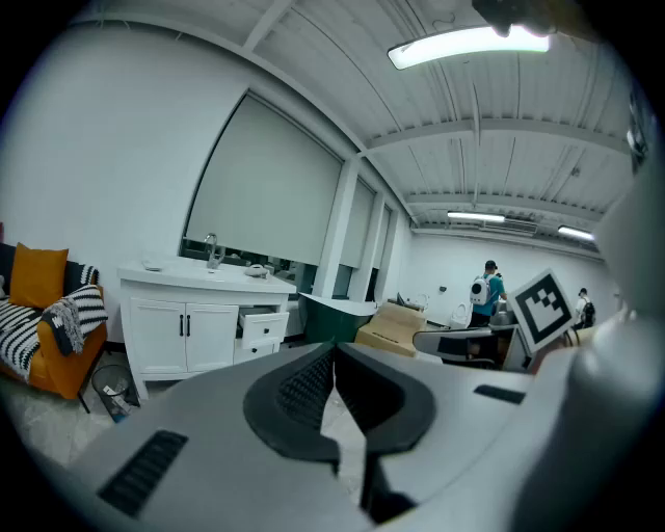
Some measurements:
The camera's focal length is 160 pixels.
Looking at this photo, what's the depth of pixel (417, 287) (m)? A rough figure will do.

4.2 metres

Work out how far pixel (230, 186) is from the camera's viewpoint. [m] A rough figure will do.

1.2 metres

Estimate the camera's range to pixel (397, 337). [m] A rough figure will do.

1.4 metres

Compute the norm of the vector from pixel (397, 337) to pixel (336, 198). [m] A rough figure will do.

2.0 metres

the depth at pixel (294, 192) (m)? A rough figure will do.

1.7 metres

